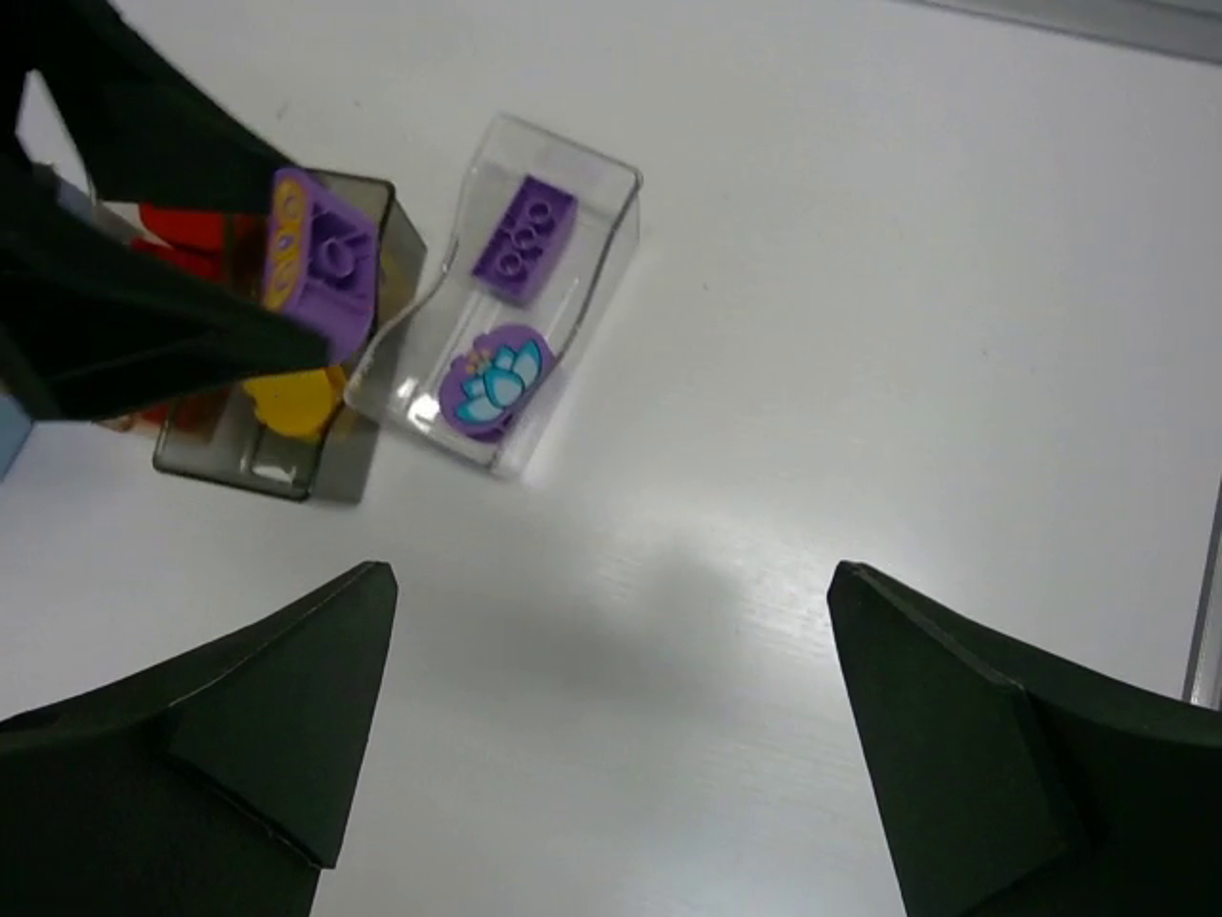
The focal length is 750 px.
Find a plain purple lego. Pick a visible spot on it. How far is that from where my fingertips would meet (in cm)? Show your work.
Where the fingertips would meet: at (610, 577), depth ≈ 14.9 cm
Plain purple lego: at (516, 266), depth ≈ 39.7 cm
Forward = object depth - fingertip depth = 39.7 - 14.9 = 24.8 cm
Right of the fingertips ≈ -5.5 cm
Down from the fingertips ≈ -12.8 cm
Total distance = sqrt(forward^2 + right^2 + down^2) = sqrt(24.8^2 + (-5.5)^2 + (-12.8)^2) = 28.4 cm
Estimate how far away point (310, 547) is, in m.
0.402
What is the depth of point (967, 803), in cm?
9.1
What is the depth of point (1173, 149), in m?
0.408
